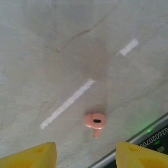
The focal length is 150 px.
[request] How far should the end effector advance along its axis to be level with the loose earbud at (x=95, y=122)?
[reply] ~47 mm
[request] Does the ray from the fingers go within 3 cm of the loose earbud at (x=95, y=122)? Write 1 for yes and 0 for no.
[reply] 1
